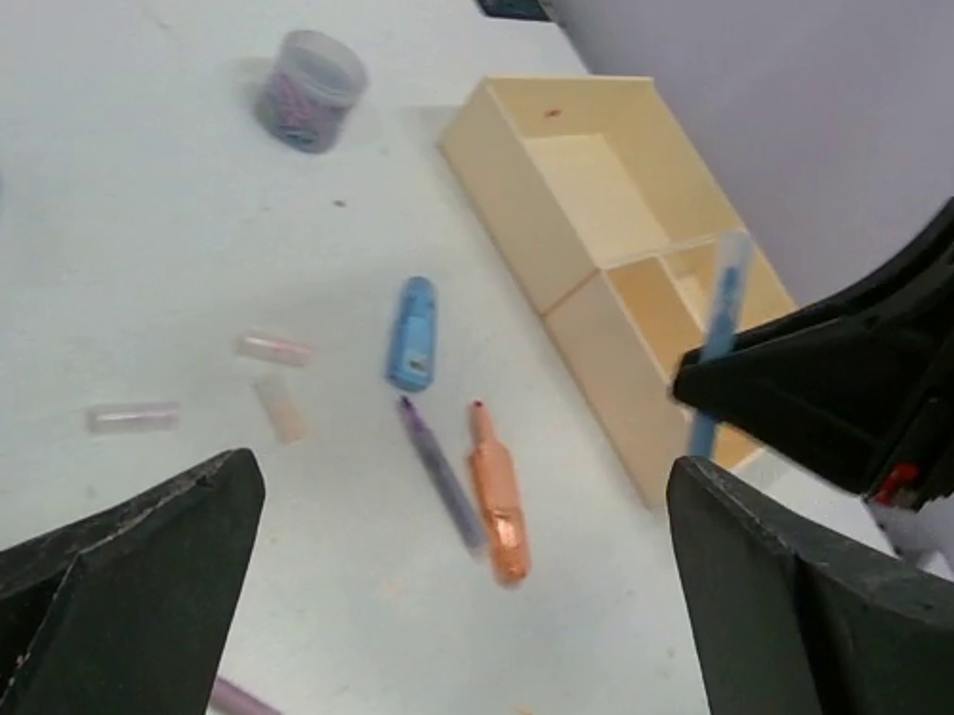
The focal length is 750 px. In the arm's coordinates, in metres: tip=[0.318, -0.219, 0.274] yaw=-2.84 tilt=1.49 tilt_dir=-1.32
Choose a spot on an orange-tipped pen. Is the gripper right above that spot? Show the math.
Orange-tipped pen: pixel (491, 460)
Spot straight below the gripper: (162, 691)
Error right in the image: about 0.160 m
Error up in the image: about 0.154 m
Image right, in the arm's axes = (cos(yaw), sin(yaw)) = (cos(-2.84), sin(-2.84)) = (-0.955, -0.297)
Image up, in the arm's axes = (-sin(yaw), cos(yaw)) = (0.297, -0.955)
Move = error right * image right + error up * image up = 0.160 * (-0.955, -0.297) + 0.154 * (0.297, -0.955) = (-0.107, -0.195) m
New position = tip + move = (0.318, -0.219) + (-0.107, -0.195) = (0.211, -0.414) m
Length of the move = sqrt((-0.107)^2 + (-0.195)^2) = 0.222 m
Lined up (within 0.02 m)? 0.222 >= 0.02, so no
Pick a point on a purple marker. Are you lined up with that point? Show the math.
Purple marker: pixel (466, 517)
Spot straight below the gripper: (162, 691)
Error right in the image: about 0.148 m
Error up in the image: about 0.115 m
Image right, in the arm's axes = (cos(yaw), sin(yaw)) = (cos(-2.84), sin(-2.84)) = (-0.955, -0.297)
Image up, in the arm's axes = (-sin(yaw), cos(yaw)) = (0.297, -0.955)
Move = error right * image right + error up * image up = 0.148 * (-0.955, -0.297) + 0.115 * (0.297, -0.955) = (-0.107, -0.154) m
New position = tip + move = (0.318, -0.219) + (-0.107, -0.154) = (0.211, -0.373) m
Length of the move = sqrt((-0.107)^2 + (-0.154)^2) = 0.188 m
Lined up (within 0.02 m)? 0.188 >= 0.02, so no
